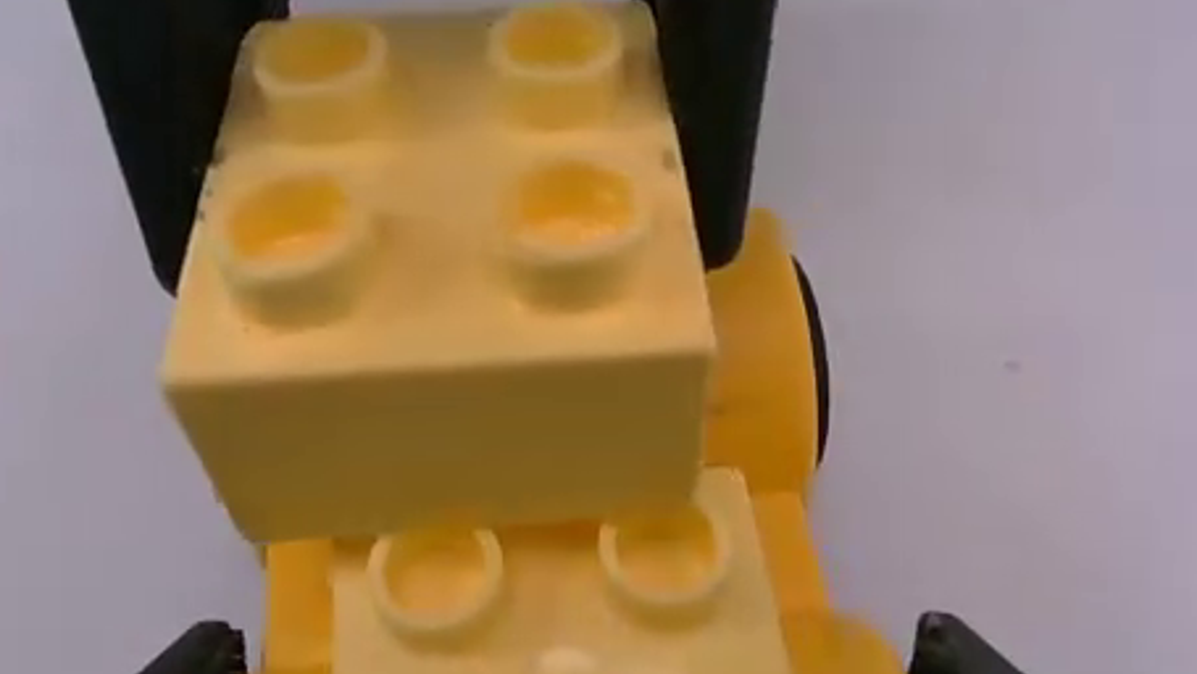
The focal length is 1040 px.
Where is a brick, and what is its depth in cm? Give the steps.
Location: (443, 433)
Endpoints: (179, 287), (698, 254)
Size in pixels = √((698 - 179)² + (287 - 254)²) = 520 px
True size ≈ 3.4 cm
Depth = focal length · true size / size in pixels = 1040 · 3.4 / 520 = 6.8 cm
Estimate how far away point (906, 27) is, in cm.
17.3
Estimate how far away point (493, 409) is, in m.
0.065
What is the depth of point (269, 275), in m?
0.064
